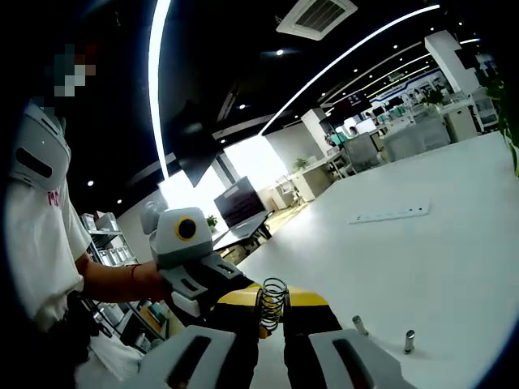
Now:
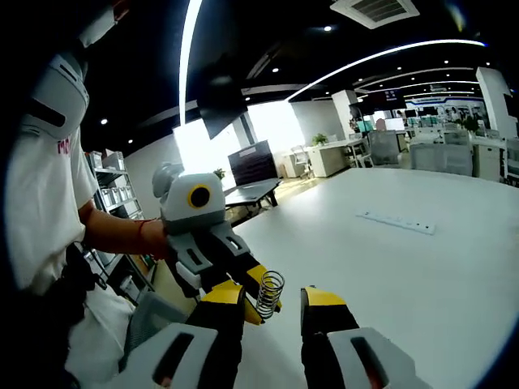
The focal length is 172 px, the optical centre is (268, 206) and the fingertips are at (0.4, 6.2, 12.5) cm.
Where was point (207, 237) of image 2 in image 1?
[199, 267]
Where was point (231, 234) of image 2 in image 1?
[222, 262]
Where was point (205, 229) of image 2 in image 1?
[196, 261]
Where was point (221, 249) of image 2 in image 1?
[215, 275]
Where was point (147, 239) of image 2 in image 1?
[141, 279]
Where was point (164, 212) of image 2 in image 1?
[154, 248]
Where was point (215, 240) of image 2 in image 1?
[207, 269]
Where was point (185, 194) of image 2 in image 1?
[172, 227]
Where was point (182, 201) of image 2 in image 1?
[170, 234]
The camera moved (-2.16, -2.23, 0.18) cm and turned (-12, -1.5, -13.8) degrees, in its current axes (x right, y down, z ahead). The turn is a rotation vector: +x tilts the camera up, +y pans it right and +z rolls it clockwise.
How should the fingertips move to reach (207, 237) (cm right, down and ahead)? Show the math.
In image 1: (199, 267)
Lens distortion: too large to triangulate
Depth: about 18.9 cm
Right of the camera: about -7.1 cm
Down from the camera: about 3.5 cm
Offset = (right, down, depth) - fingertips = (-7.1, 3.5, 18.9) - (0.4, 6.2, 12.5) = (-7.5, -2.7, 6.4) cm
Would closing now pinch that exact spot? no
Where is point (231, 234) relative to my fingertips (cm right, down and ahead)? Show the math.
In image 1: (222, 262)
Lens distortion: too large to triangulate
Depth: about 19.3 cm
Right of the camera: about -4.3 cm
Down from the camera: about 3.2 cm
Offset = (right, down, depth) - fingertips = (-4.3, 3.2, 19.3) - (0.4, 6.2, 12.5) = (-4.7, -3.0, 6.8) cm
Would closing now pinch that exact spot? no
